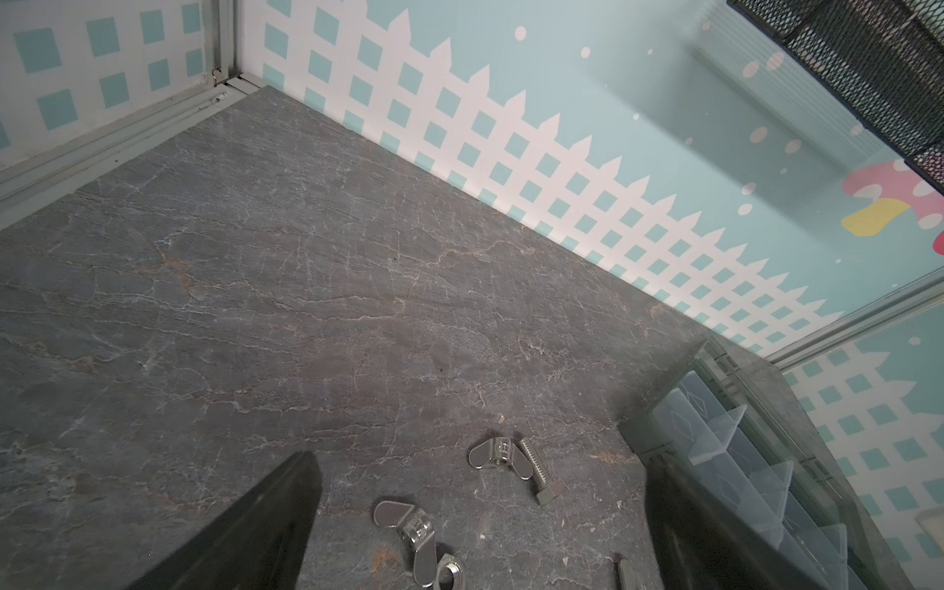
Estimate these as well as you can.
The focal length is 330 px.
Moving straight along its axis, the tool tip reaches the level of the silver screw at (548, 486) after 124 millimeters.
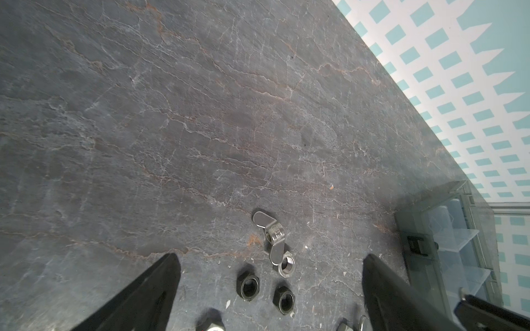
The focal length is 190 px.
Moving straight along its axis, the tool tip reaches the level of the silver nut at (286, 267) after 79 millimeters.
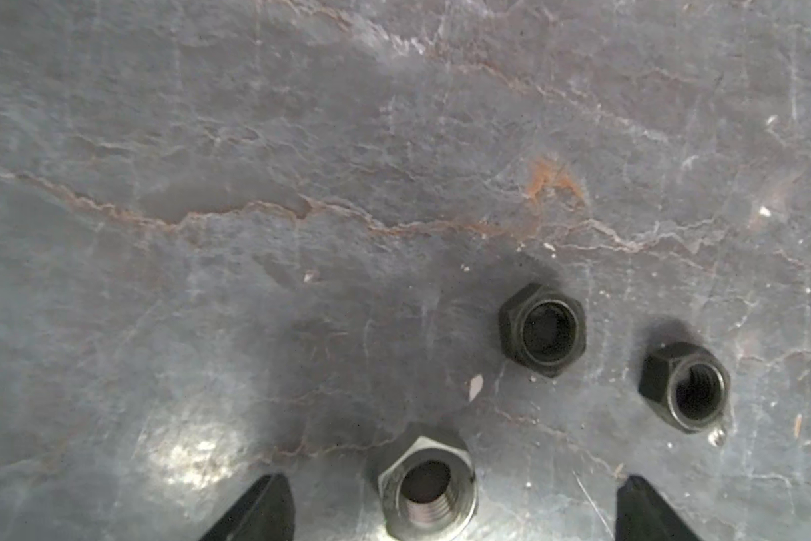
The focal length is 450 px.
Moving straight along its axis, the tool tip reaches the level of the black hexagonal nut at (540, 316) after 40 millimeters.
